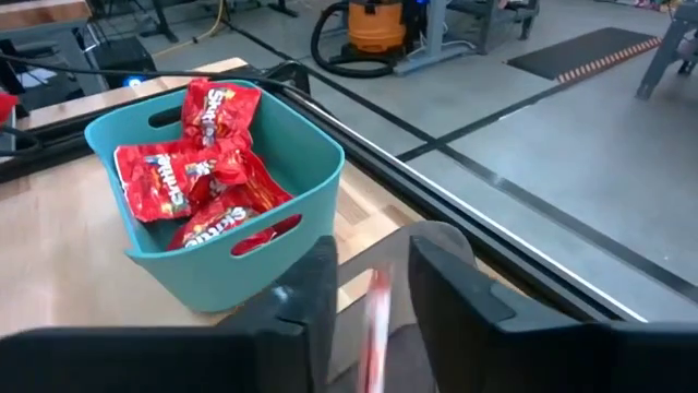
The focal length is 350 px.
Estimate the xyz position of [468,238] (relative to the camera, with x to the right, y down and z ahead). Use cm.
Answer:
(9.4, 3.3, 27.3)

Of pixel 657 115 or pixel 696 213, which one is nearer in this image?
pixel 696 213

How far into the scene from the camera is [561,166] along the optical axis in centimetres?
173.2

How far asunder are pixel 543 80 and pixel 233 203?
9.207 ft

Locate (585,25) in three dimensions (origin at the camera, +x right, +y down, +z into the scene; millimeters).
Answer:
(2309, -1633, 3393)

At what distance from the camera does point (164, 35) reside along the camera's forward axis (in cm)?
376.9

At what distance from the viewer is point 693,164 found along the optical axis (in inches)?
67.57

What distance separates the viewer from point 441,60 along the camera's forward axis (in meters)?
2.839

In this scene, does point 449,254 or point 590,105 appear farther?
point 590,105

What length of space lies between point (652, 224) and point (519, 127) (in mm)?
827

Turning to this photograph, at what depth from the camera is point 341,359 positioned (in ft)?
0.692

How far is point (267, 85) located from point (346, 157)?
184mm

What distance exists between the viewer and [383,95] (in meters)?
2.427

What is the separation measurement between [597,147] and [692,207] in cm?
48.9

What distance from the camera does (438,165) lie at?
5.832 ft

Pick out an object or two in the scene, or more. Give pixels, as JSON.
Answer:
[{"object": "thin pinkish stick", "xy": [375, 321]}]

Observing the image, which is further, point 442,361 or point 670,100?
point 670,100

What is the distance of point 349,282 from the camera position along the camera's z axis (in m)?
0.176
